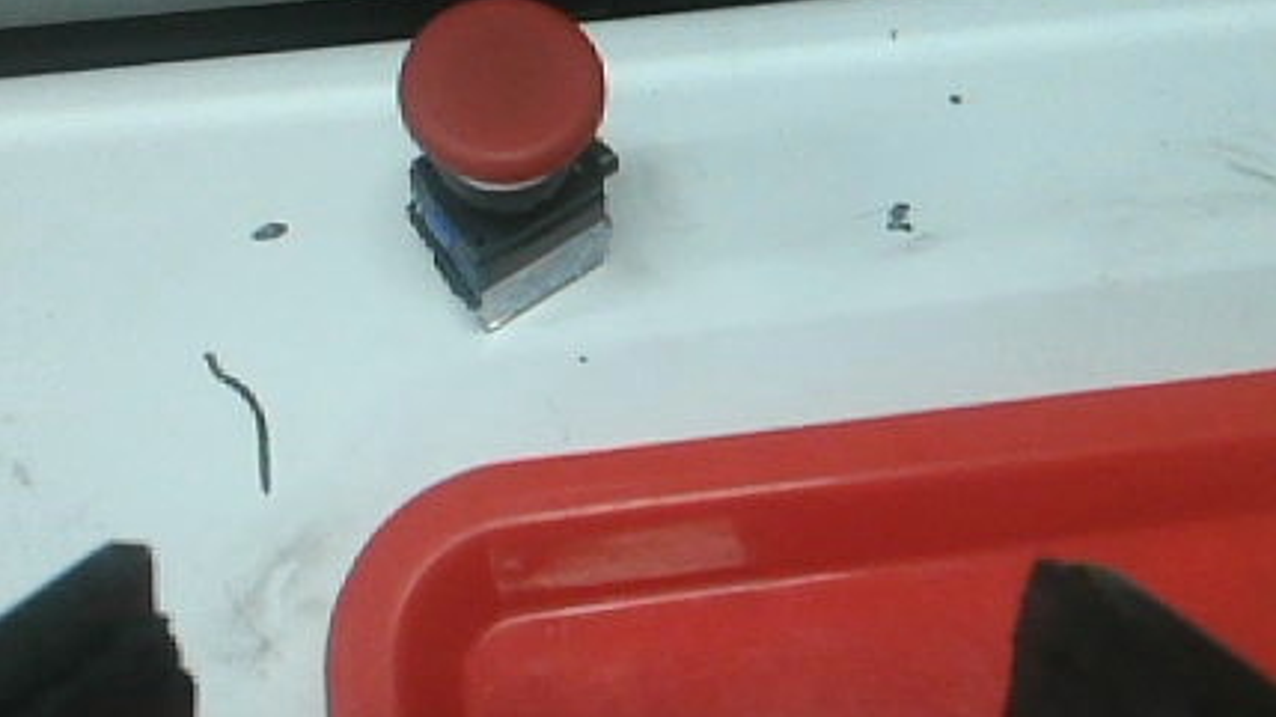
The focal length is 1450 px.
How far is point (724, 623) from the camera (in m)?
0.300
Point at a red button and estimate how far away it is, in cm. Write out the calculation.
Position in the image: (504, 78)
Edges: (400, 92), (605, 92)
Size in pixels = 605 - 400 = 205 px
Physical size ≈ 3.7 cm
Distance = focal length · physical size / size in pixels = 1450 · 3.7 / 205 = 26.2 cm
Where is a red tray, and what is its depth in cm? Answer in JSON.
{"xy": [667, 700], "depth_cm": 29.4}
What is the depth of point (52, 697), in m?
0.086
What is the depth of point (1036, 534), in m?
0.303
